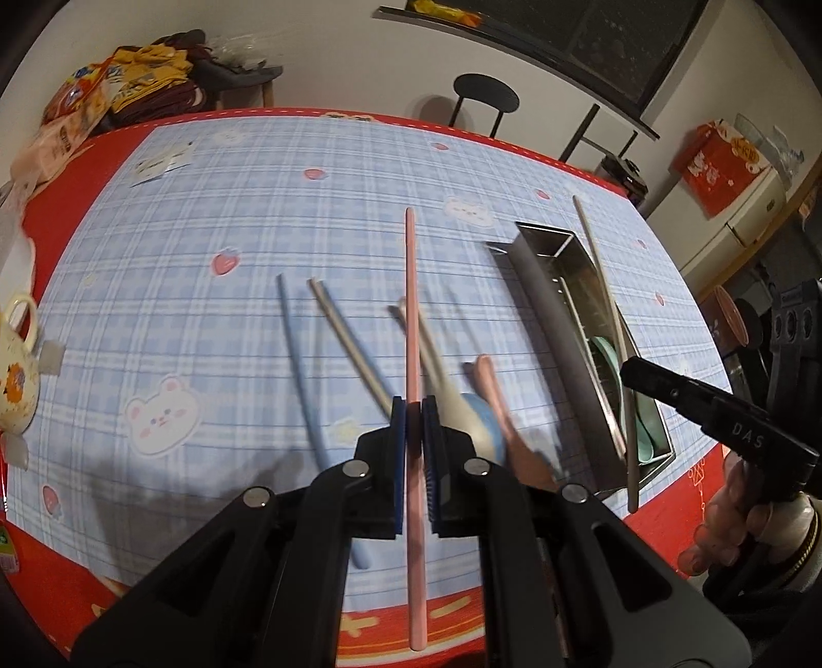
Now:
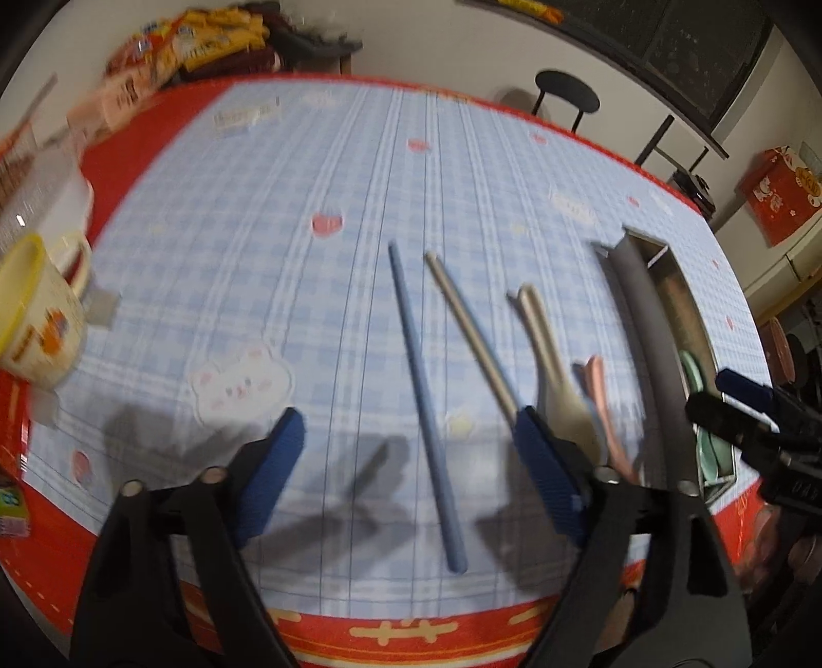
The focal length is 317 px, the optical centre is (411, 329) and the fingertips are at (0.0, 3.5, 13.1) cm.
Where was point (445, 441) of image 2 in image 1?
[332, 449]
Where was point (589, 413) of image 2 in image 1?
[477, 411]
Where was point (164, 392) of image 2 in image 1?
[105, 427]
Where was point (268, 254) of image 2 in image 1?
[178, 296]
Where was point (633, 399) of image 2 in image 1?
[538, 391]
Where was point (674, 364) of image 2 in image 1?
[578, 353]
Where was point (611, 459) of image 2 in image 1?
[509, 454]
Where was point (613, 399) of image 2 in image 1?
[511, 394]
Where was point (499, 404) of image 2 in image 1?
[382, 411]
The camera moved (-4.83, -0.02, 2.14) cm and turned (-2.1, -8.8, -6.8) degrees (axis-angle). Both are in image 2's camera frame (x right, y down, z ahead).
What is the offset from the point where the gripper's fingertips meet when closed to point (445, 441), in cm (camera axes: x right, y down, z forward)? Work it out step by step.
In image 1: (332, 449)
Lens distortion: too large to triangulate
Depth by eye: about 17.7 cm
Right of the camera: about 2.0 cm
Down from the camera: about 6.6 cm
From the fingertips = (right, down, depth) - fingertips = (2.0, 6.6, 17.7) - (0.0, 3.5, 13.1) = (2.0, 3.1, 4.6) cm
Would the fingertips close on that exact spot? no
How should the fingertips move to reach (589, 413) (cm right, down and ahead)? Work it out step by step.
In image 1: (477, 411)
Lens distortion: too large to triangulate
Depth by eye: about 17.7 cm
Right of the camera: about 11.5 cm
Down from the camera: about 5.4 cm
From the fingertips = (right, down, depth) - fingertips = (11.5, 5.4, 17.7) - (0.0, 3.5, 13.1) = (11.5, 1.9, 4.6) cm
Would the fingertips close on that exact spot? no
